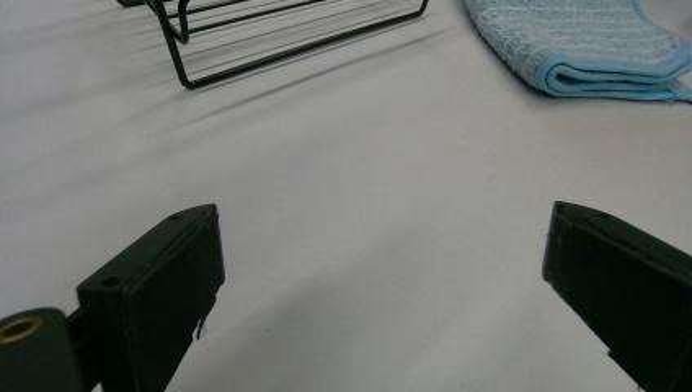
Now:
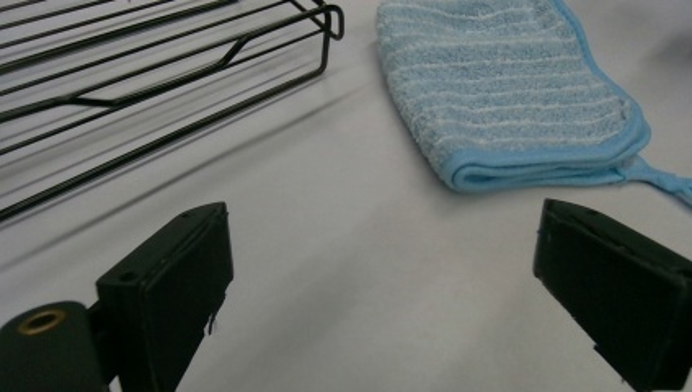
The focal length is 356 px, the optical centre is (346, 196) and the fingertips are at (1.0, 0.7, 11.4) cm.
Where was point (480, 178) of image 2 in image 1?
[567, 80]
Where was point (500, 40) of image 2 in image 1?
out of view
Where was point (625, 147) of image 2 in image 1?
[679, 67]
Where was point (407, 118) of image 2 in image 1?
[498, 44]
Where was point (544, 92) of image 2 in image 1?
[606, 31]
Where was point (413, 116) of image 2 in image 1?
[506, 40]
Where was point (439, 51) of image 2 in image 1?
out of view
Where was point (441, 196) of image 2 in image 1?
[531, 98]
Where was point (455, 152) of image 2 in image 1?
[549, 55]
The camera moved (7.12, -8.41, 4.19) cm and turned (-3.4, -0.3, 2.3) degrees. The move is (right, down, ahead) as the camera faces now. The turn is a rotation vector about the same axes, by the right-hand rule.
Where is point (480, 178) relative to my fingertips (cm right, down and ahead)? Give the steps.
In image 1: (567, 80)
Lens distortion: small
With the camera's turn undone = (567, 80) rotated by (3.4, 0.3, -2.3) degrees = (569, 47)
Parallax in y = 47 − 178 = -131 px
Pixels from centre = 47 − 196 = -149 px
Depth = (focal length × move down − pixels from centre × move ahead) ÷ parallax = (356 × (-8.41) − (-149) × 4.19) ÷ (-131) = (-2993.96 − (-624.31)) ÷ (-131) = -2369.65 ÷ (-131) = 18.1 cm
Right of the camera = (x − centre x) × depth ÷ focal length = (480 − 346) × 18.1 ÷ 356 = 6.8 cm
Down from the camera = (y − centre y) × depth ÷ focal length = (178 − 196) × 18.1 ÷ 356 = -0.9 cm
From the fingertips = (right, down, depth) − fingertips = (6.8, -0.9, 18.1) − (1.0, 0.7, 11.4) = (5.8, -1.6, 6.7) cm
Would the fingertips close on that exact spot? no
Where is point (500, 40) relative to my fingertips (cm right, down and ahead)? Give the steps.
In image 1: out of view, so can't triangulate
Estimated depth ≈ 22.8 cm
Right of the camera ≈ 10.0 cm
Down from the camera ≈ -10.1 cm
From the fingertips = (right, down, depth) − fingertips = (10.0, -10.1, 22.8) − (1.0, 0.7, 11.4) = (9.0, -10.8, 11.4) cm
Would the fingertips close on that exact spot? no
